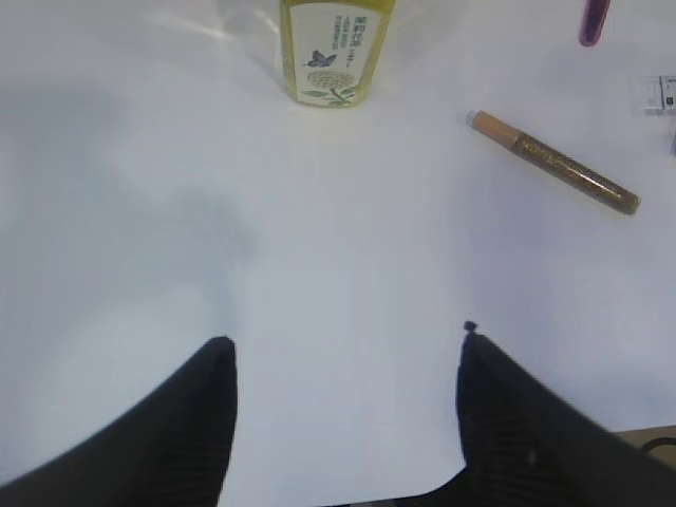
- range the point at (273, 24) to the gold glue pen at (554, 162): 221 millimetres
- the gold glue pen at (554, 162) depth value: 364 millimetres
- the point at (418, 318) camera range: 353 millimetres
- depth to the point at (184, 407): 86 millimetres
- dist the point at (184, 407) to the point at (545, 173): 344 millimetres
